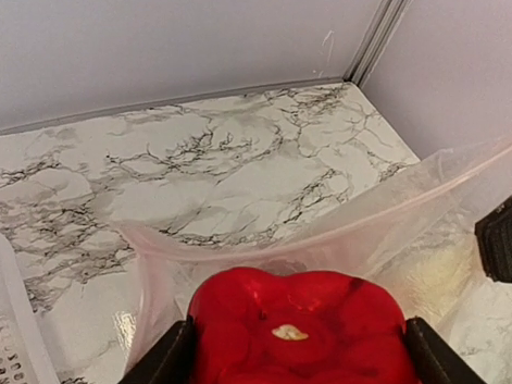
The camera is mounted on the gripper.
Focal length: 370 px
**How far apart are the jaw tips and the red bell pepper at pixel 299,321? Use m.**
0.015

